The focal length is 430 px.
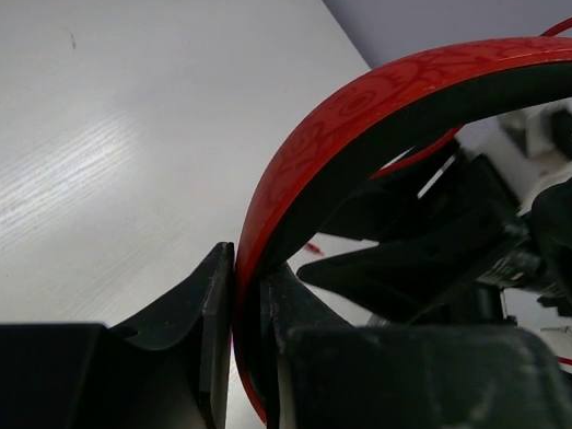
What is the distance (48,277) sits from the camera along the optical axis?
38.8 cm

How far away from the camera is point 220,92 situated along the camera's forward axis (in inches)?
22.19

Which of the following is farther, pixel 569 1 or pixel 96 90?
pixel 569 1

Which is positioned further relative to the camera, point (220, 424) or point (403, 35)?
point (403, 35)

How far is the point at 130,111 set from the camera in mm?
480

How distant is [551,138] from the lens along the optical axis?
228 millimetres

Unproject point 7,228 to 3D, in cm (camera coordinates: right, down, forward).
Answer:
(-25.6, 1.3, 37.7)

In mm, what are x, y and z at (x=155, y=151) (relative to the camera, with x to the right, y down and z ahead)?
(-151, -73, 486)

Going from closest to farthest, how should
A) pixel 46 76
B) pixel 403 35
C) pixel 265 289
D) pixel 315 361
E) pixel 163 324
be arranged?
pixel 315 361
pixel 163 324
pixel 265 289
pixel 46 76
pixel 403 35

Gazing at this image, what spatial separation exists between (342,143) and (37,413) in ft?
0.27

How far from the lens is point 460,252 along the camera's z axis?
241 mm

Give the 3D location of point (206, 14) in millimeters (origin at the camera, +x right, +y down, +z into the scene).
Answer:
(-112, -279, 584)

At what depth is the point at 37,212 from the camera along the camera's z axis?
39.6 cm

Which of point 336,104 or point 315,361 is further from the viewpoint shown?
point 336,104

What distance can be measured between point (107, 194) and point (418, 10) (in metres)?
0.57

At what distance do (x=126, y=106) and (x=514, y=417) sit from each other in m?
0.51

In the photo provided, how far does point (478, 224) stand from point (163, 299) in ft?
0.65

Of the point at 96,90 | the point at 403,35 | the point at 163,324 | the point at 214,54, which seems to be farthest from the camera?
the point at 403,35

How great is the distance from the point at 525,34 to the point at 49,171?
2.181ft

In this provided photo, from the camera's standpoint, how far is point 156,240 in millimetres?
460

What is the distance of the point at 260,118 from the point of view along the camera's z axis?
0.59 meters

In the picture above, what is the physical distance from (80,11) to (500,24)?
0.58m

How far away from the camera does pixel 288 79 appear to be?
2.123 ft
